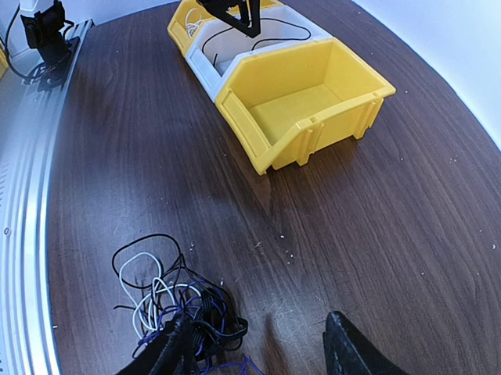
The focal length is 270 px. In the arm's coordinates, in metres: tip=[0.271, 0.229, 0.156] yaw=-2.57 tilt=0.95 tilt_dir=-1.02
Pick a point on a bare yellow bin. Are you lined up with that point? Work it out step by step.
Bare yellow bin: at (293, 101)
Going straight down, the gripper lands at: (254, 328)
Offset right in the image ≈ 0.055 m
Offset up in the image ≈ 0.278 m
Image right, in the arm's axes = (cos(yaw), sin(yaw)) = (cos(-2.57), sin(-2.57)) = (-0.841, -0.541)
Image up, in the arm's axes = (-sin(yaw), cos(yaw)) = (0.541, -0.841)
Move = offset right × image right + offset up × image up = 0.055 × (-0.841, -0.541) + 0.278 × (0.541, -0.841) = (0.104, -0.264) m
New position = tip + move = (0.271, 0.229) + (0.104, -0.264) = (0.375, -0.035) m
Distance to move = √(0.104² + (-0.264)²) = 0.284 m
Lined up (within 0.02 m)? 0.284 ≥ 0.02, so no
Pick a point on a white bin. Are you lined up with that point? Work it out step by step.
White bin: at (232, 46)
Going straight down, the gripper lands at: (254, 328)
Offset right in the image ≈ -0.033 m
Offset up in the image ≈ 0.385 m
Image right, in the arm's axes = (cos(yaw), sin(yaw)) = (cos(-2.57), sin(-2.57)) = (-0.841, -0.541)
Image up, in the arm's axes = (-sin(yaw), cos(yaw)) = (0.541, -0.841)
Move = offset right × image right + offset up × image up = -0.033 × (-0.841, -0.541) + 0.385 × (0.541, -0.841) = (0.236, -0.306) m
New position = tip + move = (0.271, 0.229) + (0.236, -0.306) = (0.507, -0.077) m
Distance to move = √(0.236² + (-0.306)²) = 0.386 m
Lined up (within 0.02 m)? 0.386 ≥ 0.02, so no
